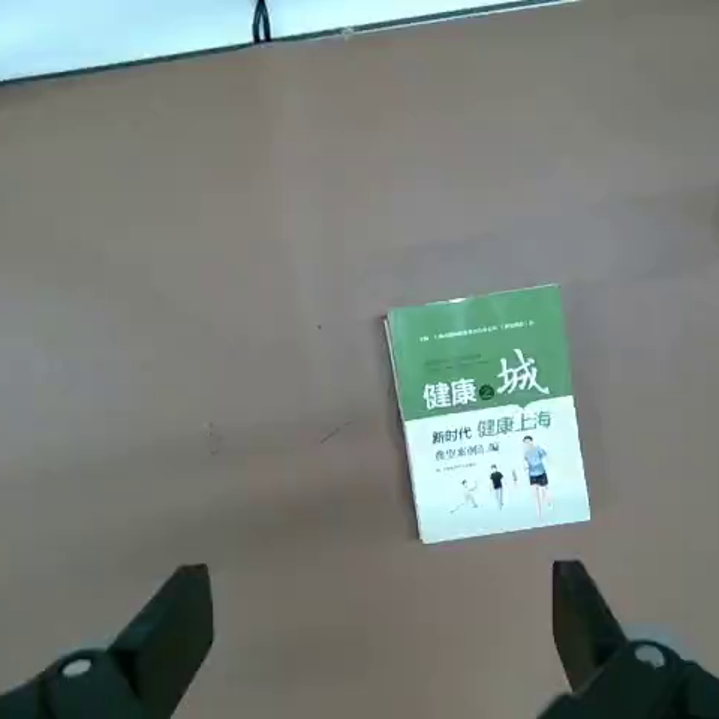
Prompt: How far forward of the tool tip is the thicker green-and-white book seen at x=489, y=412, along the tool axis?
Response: roughly 42.7 cm

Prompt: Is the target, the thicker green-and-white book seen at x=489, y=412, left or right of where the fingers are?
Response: right

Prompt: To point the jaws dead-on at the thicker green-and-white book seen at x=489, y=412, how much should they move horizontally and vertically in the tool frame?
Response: right: 7.8 cm; down: 4.6 cm

